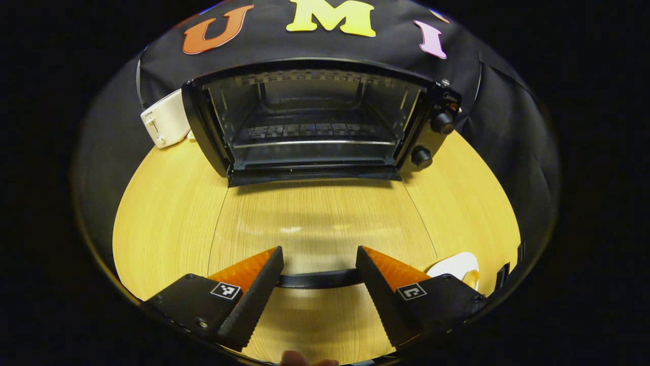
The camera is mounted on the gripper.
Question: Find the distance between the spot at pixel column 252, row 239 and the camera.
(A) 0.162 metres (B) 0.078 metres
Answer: (A) 0.162 metres

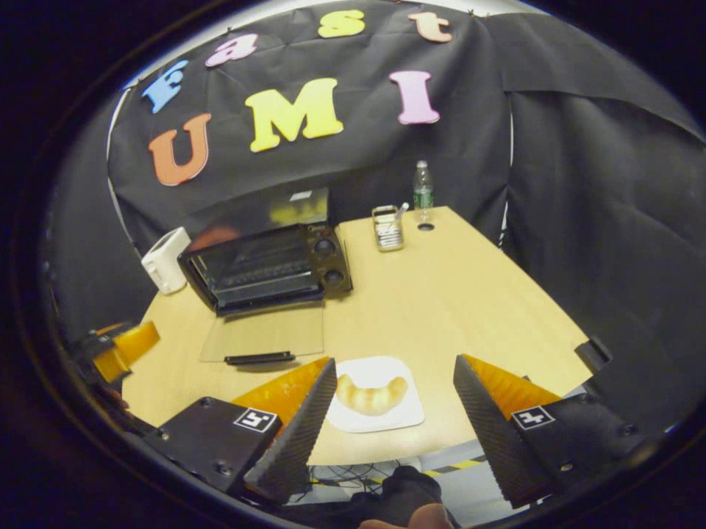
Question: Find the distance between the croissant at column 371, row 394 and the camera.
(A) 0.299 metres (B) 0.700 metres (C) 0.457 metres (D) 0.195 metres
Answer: (A) 0.299 metres

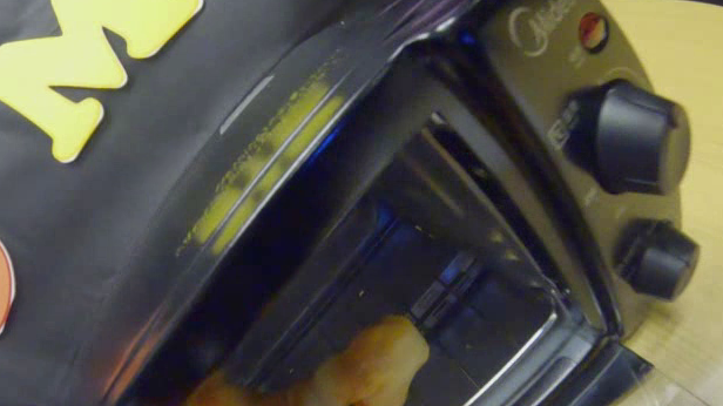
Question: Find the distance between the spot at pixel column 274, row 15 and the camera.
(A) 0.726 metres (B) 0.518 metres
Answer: (B) 0.518 metres

